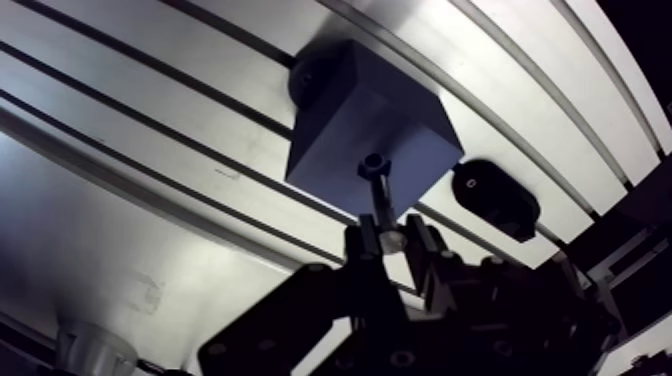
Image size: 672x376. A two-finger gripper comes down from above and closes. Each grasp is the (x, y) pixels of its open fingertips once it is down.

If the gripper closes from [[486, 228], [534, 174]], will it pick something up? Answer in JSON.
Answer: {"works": true}

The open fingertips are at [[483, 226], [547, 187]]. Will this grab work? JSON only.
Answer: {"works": true}

